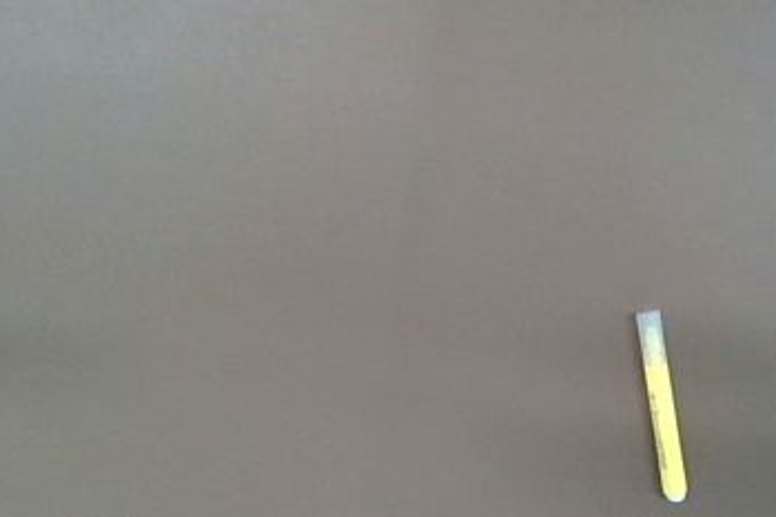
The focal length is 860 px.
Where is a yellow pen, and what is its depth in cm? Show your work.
Position in the image: (664, 404)
Opposite edges: (647, 310), (676, 501)
Apparent size = √((676 - 647)² + (501 - 310)²) = 193 px
True size ≈ 13.3 cm
Depth = focal length · true size / apparent size = 860 · 13.3 / 193 = 59.3 cm
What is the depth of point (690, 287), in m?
0.572
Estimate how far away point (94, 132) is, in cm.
56.1
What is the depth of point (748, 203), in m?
0.566
